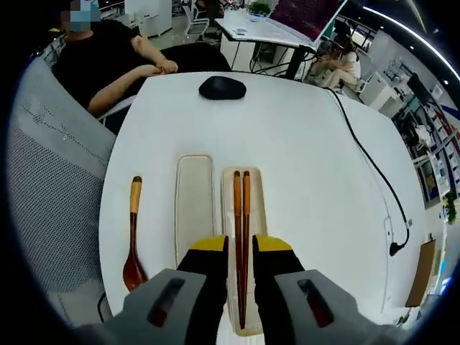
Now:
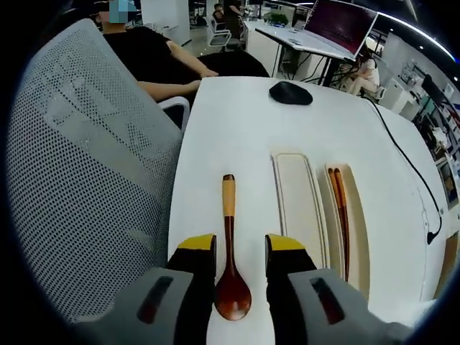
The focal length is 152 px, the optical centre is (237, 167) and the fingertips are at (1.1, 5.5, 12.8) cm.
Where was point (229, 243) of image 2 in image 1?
[132, 235]
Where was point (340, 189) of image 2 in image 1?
[245, 195]
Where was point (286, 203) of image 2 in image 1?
[180, 205]
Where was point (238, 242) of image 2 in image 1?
[139, 235]
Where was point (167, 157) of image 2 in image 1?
[101, 160]
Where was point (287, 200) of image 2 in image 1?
[182, 202]
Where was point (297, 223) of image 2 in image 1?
[188, 226]
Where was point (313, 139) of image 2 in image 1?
[232, 138]
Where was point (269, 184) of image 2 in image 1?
[169, 186]
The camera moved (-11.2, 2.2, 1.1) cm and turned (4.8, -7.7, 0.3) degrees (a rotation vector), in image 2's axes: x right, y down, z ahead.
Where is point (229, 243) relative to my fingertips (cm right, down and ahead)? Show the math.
Match in image 1: (132, 235)
Lens distortion: too large to triangulate
Depth by eye: about 15.3 cm
Right of the camera: about -0.9 cm
Down from the camera: about 8.4 cm
From the fingertips = (right, down, depth) - fingertips = (-0.9, 8.4, 15.3) - (1.1, 5.5, 12.8) = (-2.0, 2.9, 2.5) cm
Is that point where the fingertips would close? no
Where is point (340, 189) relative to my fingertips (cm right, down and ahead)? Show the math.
Match in image 1: (245, 195)
Lens distortion: too large to triangulate
Depth by eye: about 18.2 cm
Right of the camera: about 14.8 cm
Down from the camera: about 3.1 cm
From the fingertips = (right, down, depth) - fingertips = (14.8, 3.1, 18.2) - (1.1, 5.5, 12.8) = (13.7, -2.4, 5.4) cm
Is that point where the fingertips would close? no
